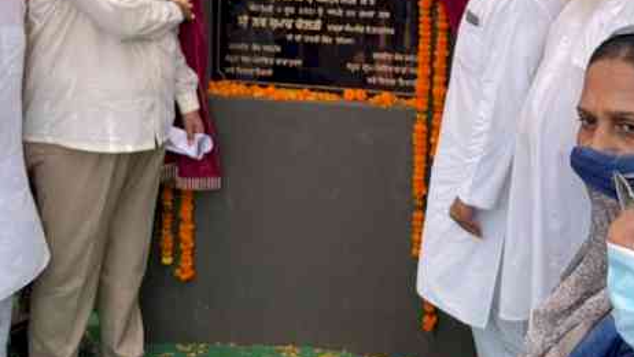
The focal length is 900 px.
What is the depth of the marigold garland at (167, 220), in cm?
385.9
